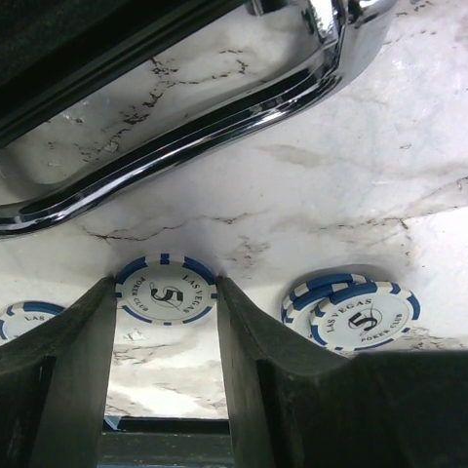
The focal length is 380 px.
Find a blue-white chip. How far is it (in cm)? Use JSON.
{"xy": [366, 316], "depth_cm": 14.4}
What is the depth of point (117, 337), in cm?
17.6
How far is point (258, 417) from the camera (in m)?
0.073
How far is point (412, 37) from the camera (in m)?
0.091
